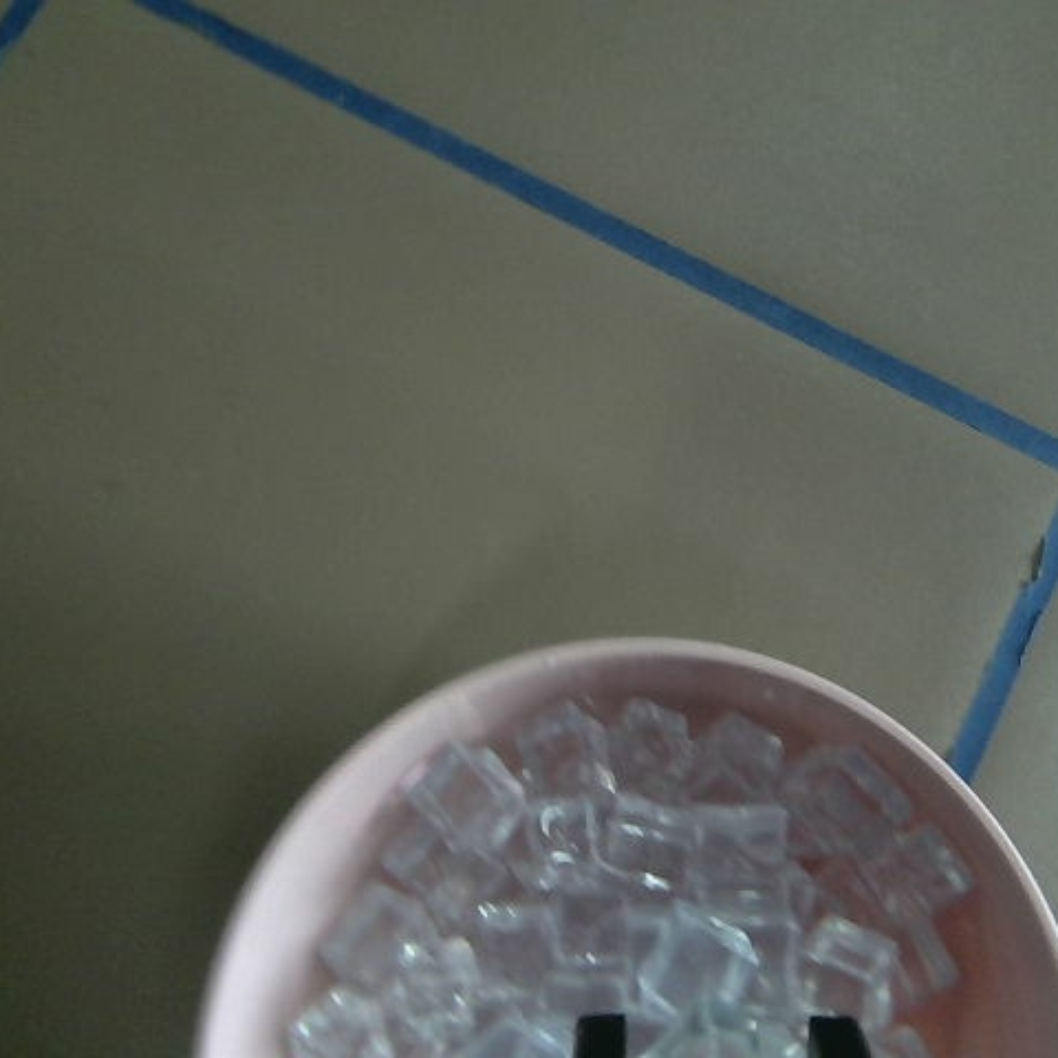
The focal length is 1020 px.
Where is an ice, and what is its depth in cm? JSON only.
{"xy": [468, 794], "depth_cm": 27.5}
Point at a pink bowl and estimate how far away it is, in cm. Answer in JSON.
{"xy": [1017, 1003], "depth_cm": 25.4}
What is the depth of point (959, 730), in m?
0.34
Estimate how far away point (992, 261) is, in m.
0.36
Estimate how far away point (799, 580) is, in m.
0.34
